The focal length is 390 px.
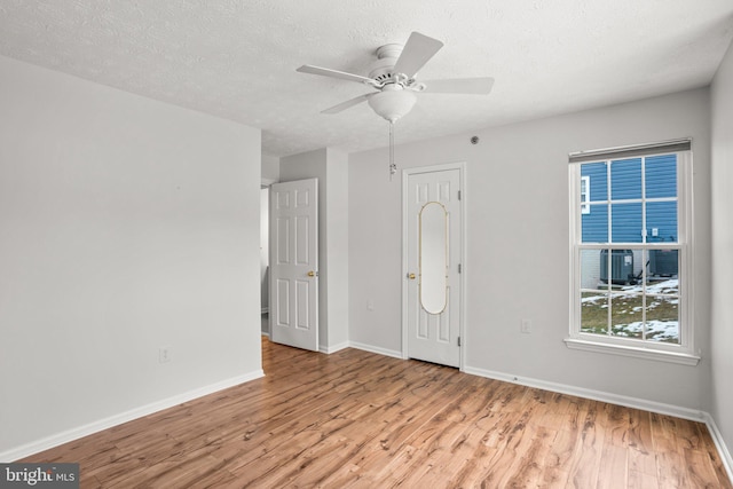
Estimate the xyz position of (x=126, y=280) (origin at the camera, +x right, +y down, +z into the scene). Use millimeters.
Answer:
(-1782, 264, 2914)

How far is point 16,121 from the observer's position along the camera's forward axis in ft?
7.98

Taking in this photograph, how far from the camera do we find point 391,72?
2148 millimetres

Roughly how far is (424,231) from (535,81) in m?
1.96

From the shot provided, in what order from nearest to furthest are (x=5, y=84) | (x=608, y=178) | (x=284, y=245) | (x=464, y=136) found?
(x=5, y=84), (x=608, y=178), (x=464, y=136), (x=284, y=245)

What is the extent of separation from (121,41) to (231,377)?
2.78 metres

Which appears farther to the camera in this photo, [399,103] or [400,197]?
[400,197]

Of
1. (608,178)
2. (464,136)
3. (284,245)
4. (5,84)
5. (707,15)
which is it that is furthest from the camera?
(284,245)

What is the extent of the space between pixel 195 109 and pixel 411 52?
2253 mm

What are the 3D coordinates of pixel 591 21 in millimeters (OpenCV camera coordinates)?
(1138, -1130, 1984)

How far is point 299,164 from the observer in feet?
16.3

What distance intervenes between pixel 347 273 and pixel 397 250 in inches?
31.5

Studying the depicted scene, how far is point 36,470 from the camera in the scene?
7.55ft

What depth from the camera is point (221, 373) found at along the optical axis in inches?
140

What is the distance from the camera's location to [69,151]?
8.67ft

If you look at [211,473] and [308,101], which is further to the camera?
[308,101]

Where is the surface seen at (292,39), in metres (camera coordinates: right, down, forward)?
(-0.40, -1.12, 2.15)

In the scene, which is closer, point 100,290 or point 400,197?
point 100,290

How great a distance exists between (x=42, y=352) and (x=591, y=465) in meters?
3.49

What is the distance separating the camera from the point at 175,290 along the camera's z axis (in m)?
3.22

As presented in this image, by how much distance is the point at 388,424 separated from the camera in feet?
9.44

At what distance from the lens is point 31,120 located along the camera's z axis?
2486 mm

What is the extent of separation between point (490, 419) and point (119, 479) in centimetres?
244
